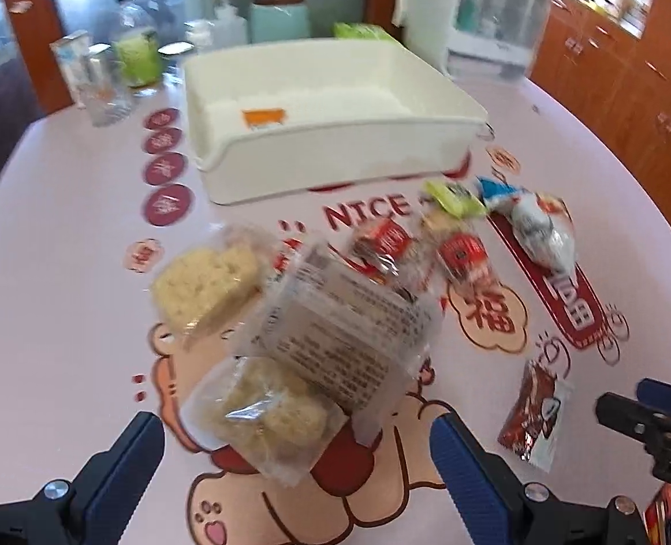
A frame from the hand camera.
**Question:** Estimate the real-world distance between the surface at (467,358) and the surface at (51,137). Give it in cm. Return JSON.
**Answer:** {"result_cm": 66.7}

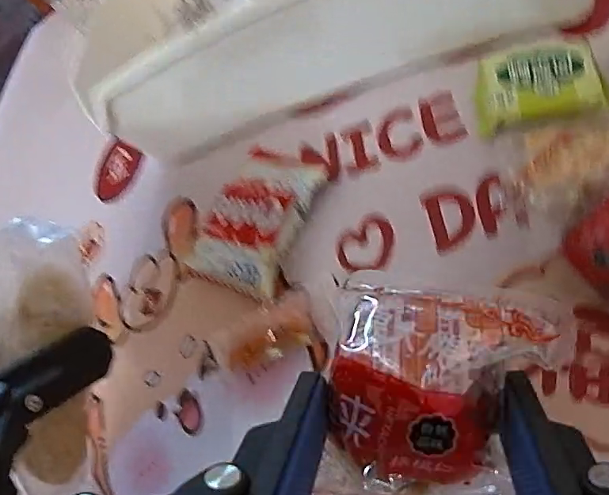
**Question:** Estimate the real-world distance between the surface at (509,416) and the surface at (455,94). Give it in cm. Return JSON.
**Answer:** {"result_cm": 19.0}

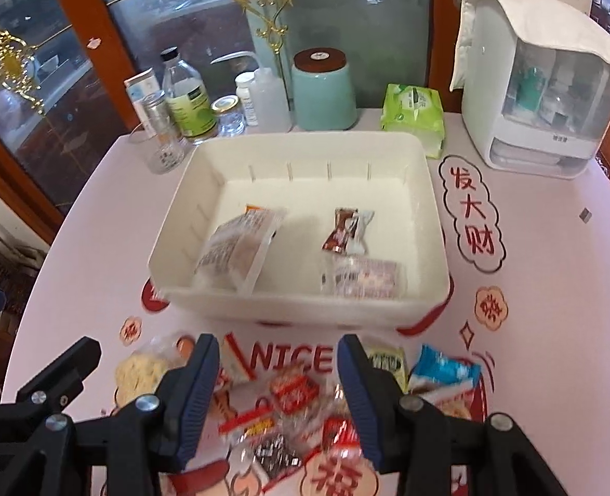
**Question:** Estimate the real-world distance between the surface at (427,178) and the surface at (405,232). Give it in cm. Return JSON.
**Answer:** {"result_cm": 8.5}

